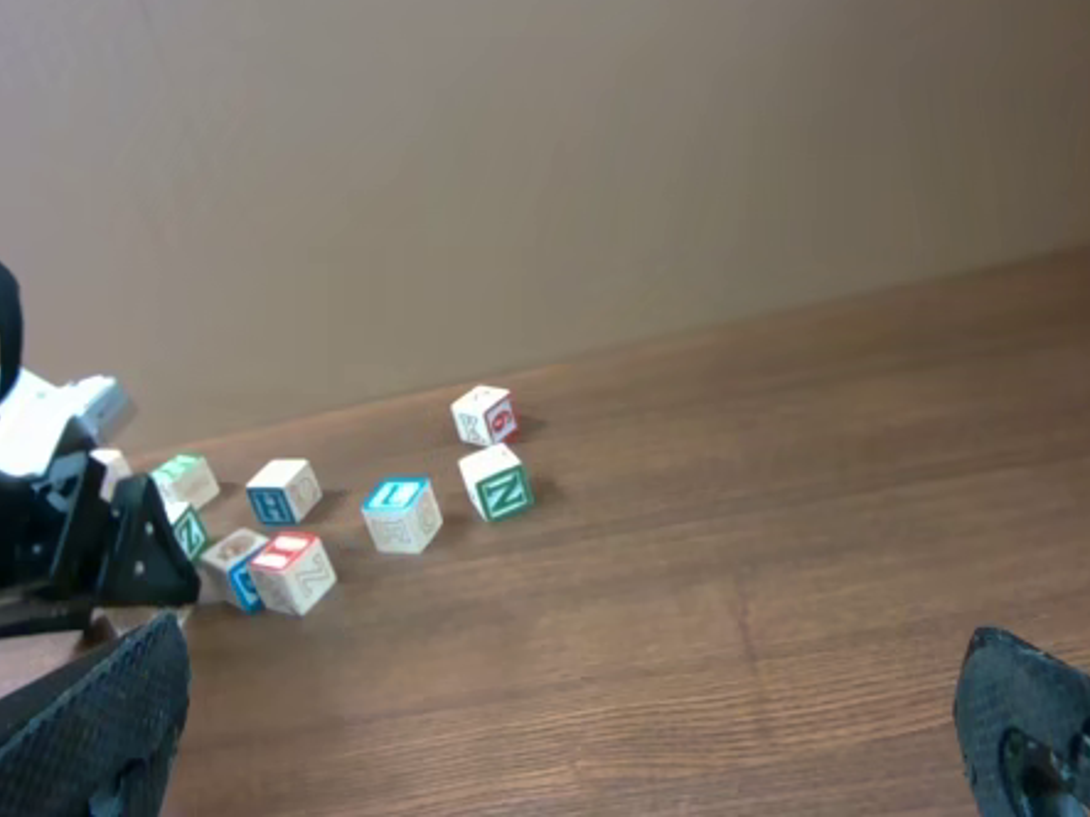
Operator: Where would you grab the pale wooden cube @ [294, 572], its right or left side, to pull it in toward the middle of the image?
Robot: right
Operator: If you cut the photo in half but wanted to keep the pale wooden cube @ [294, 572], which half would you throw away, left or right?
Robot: right
